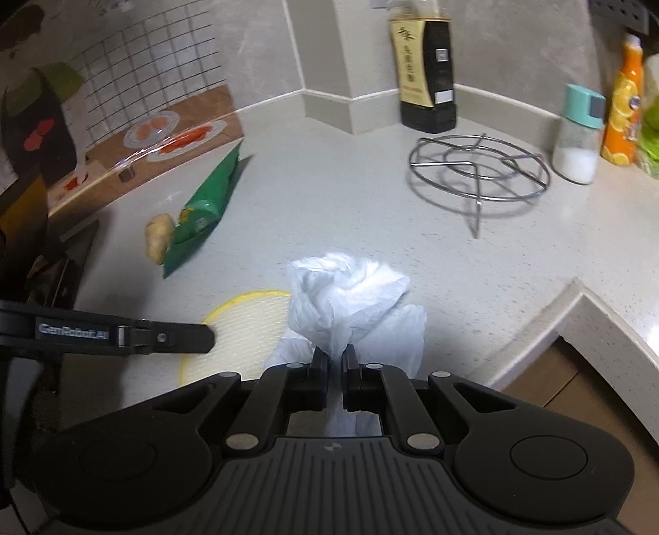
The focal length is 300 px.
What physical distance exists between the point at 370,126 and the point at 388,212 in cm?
24.6

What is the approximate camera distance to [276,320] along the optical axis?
0.185m

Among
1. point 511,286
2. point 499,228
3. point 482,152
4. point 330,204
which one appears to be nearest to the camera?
point 511,286

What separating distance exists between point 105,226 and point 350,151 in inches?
16.47

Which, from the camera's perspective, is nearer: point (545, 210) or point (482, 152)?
point (545, 210)

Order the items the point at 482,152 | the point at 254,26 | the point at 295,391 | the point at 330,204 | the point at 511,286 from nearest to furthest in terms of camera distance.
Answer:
1. the point at 295,391
2. the point at 511,286
3. the point at 330,204
4. the point at 482,152
5. the point at 254,26

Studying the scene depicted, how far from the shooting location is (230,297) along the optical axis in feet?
0.778

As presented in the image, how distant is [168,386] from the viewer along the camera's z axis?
18.4 cm

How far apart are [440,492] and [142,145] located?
64.4 centimetres

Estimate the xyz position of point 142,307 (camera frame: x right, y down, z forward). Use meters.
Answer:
(-0.181, 0.027, 0.250)

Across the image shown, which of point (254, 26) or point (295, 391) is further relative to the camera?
point (254, 26)

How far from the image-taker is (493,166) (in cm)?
32.1

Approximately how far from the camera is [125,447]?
0.046 meters

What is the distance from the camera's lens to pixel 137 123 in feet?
1.434

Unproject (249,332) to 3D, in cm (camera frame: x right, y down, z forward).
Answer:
(-5.2, 3.4, 18.4)

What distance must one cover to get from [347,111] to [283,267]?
0.318 metres

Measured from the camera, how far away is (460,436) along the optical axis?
61 millimetres

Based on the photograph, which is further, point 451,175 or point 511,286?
point 451,175

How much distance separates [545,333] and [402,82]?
40.9cm

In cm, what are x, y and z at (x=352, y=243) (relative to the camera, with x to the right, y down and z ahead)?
(1.7, -3.0, 26.0)

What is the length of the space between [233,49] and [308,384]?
0.608m

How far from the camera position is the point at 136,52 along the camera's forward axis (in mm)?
350

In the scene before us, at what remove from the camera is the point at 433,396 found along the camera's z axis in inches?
3.16
